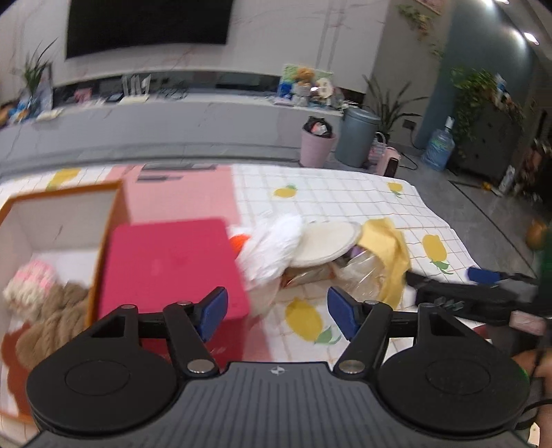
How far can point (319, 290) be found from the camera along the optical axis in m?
0.351

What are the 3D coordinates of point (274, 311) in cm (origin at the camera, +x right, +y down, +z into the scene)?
(-0.4, 10.3, 31.5)

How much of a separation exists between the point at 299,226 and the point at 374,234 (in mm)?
95

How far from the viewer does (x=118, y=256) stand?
0.191 meters

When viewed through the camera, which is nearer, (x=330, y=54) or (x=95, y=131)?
(x=95, y=131)

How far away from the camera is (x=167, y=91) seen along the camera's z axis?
4.831ft

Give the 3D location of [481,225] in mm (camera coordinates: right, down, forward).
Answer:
(1603, -33, 1551)

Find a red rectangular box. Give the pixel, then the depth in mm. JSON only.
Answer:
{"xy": [172, 265], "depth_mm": 196}

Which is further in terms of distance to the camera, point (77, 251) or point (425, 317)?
point (77, 251)

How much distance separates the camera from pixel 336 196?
554 millimetres

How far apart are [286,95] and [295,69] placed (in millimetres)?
212

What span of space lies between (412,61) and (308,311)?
237.9cm

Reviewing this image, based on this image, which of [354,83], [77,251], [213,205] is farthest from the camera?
[354,83]

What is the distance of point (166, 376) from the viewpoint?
54 millimetres

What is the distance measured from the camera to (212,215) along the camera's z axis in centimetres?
43.1

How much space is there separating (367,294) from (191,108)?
1.538m

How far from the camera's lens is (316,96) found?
1685 millimetres

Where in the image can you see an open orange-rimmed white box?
(51, 220)

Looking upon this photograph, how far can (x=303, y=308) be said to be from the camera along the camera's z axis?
324mm
